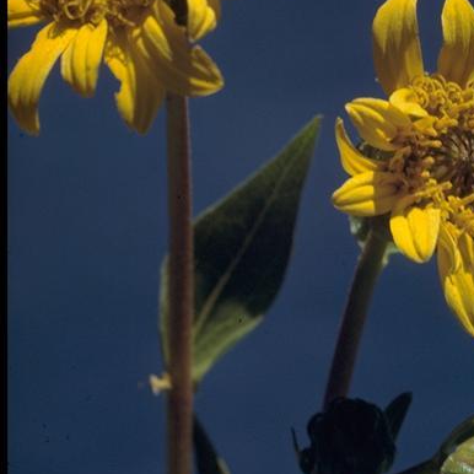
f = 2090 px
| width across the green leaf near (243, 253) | 2cm |
